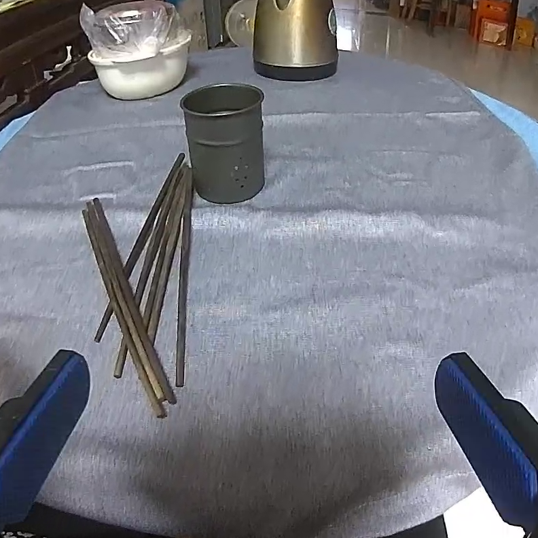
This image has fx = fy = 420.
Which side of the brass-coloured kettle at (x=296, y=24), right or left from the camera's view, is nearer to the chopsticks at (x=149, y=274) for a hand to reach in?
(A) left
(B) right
A
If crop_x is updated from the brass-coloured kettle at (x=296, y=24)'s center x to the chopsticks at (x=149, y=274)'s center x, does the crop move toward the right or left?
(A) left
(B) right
A
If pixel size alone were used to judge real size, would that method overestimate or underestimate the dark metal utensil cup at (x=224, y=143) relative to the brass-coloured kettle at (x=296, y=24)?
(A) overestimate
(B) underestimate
A
